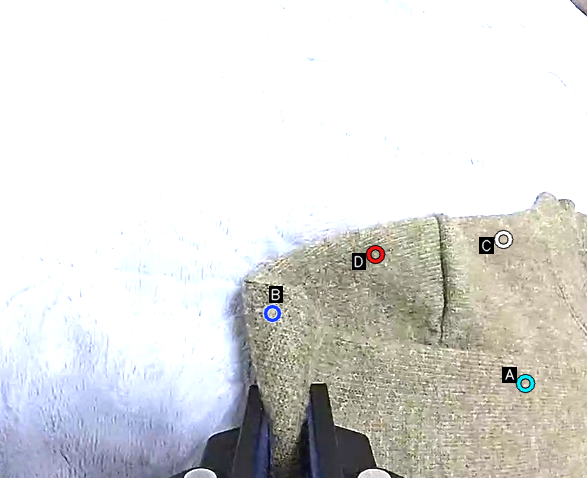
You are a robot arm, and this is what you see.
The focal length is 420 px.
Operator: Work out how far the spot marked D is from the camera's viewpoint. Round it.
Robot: 6 inches, roughly.
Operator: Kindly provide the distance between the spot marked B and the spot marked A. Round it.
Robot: Close to 5 inches.
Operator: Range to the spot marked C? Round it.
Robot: 7 inches.
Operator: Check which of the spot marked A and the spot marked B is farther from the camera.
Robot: Farther: the spot marked A
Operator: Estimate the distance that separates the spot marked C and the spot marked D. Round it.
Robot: My estimate is 3 inches.
